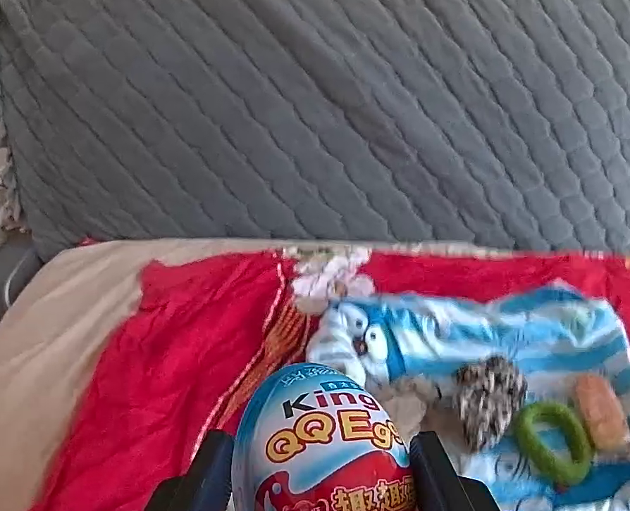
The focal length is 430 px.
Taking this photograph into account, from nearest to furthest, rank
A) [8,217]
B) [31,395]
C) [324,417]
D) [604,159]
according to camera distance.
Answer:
[324,417]
[31,395]
[604,159]
[8,217]

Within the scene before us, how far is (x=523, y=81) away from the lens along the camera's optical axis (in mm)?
526

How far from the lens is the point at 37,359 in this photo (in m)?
0.423

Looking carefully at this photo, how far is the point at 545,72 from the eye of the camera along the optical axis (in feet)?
1.693

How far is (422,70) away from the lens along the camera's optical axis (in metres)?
0.532

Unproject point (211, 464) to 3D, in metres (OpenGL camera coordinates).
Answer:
(-0.025, -0.049, -0.094)

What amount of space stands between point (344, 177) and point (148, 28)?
346mm

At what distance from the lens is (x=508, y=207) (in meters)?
0.605

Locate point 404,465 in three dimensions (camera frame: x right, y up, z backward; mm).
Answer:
(23, -53, -99)

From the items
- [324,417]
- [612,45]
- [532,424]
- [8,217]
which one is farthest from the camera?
[8,217]

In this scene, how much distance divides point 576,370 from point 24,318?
67.3 centimetres

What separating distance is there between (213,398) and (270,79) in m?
0.402

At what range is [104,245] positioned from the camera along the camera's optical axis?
0.617 meters

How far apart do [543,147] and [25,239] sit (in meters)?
0.898

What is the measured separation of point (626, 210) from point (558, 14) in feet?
1.102

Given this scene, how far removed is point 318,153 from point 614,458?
1.651ft

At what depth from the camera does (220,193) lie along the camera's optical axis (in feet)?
2.004

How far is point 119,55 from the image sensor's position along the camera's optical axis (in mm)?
515

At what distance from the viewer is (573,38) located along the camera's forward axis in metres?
0.489

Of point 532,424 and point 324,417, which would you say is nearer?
point 324,417

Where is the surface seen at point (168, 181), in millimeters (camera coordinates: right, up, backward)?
(-211, 112, -601)

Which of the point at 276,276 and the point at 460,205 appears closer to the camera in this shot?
the point at 276,276

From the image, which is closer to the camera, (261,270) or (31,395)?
(31,395)
